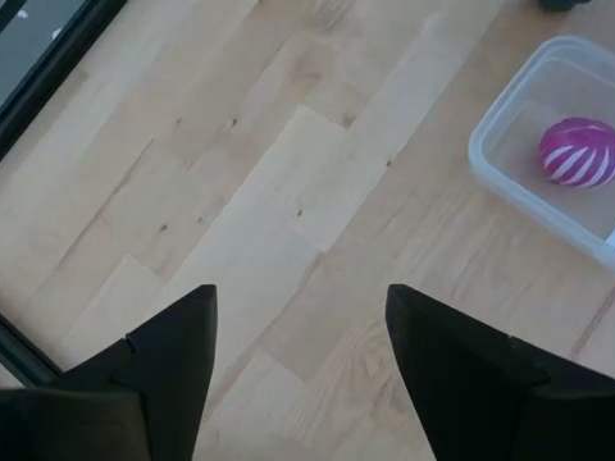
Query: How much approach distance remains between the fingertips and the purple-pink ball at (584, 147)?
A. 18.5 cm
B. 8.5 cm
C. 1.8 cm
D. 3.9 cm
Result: A
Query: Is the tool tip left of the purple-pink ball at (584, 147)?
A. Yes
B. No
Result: A
